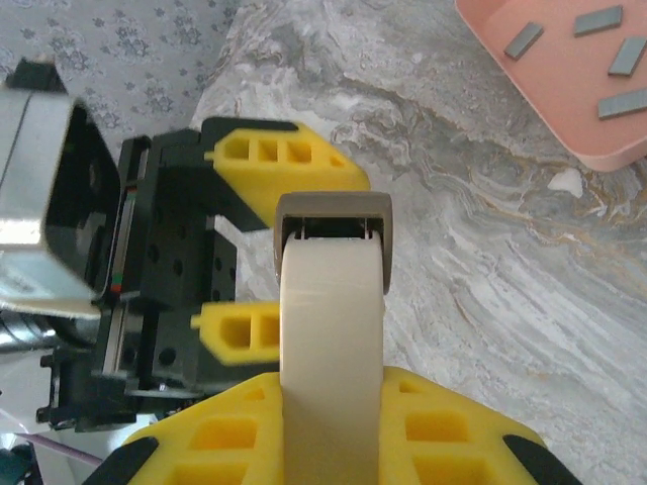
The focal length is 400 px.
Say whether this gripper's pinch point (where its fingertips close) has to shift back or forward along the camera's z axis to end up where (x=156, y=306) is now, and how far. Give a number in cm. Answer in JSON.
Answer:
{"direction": "forward", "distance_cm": 4.6}

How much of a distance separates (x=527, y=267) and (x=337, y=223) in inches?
8.60

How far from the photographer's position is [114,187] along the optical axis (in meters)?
0.135

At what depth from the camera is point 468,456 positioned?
58 millimetres

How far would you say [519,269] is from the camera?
0.269 meters

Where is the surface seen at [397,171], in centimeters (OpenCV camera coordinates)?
(6.4, -6.3, 34.8)

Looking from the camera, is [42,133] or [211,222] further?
[211,222]

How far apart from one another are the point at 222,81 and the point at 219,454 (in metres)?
0.592

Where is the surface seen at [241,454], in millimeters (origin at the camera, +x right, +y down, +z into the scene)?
(-13, 32, 59)

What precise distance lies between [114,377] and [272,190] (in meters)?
0.090

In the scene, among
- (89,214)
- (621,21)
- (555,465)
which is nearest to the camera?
(555,465)

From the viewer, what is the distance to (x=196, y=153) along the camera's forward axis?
6.04 inches

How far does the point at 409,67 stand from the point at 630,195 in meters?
0.212

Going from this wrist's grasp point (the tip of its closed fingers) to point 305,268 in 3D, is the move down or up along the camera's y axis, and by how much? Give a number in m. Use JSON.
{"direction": "up", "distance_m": 0.030}

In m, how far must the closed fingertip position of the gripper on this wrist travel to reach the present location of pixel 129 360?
0.077

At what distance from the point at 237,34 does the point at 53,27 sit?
0.234 meters

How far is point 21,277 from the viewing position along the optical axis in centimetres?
9.3

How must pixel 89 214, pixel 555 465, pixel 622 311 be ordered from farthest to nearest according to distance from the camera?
1. pixel 622 311
2. pixel 89 214
3. pixel 555 465

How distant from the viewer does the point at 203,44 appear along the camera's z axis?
2.079 feet

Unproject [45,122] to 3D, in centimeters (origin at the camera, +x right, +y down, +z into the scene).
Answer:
(-6.3, -2.7, 8.8)

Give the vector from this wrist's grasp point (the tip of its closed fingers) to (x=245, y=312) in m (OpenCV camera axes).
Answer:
(-0.027, -0.013, 0.036)

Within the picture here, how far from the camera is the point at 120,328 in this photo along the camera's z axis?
13.2 centimetres

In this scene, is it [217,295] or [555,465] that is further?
[217,295]

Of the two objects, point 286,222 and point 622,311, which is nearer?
point 286,222

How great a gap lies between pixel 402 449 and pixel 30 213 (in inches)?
3.32

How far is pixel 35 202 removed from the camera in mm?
81

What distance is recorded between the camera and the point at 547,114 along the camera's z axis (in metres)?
0.276
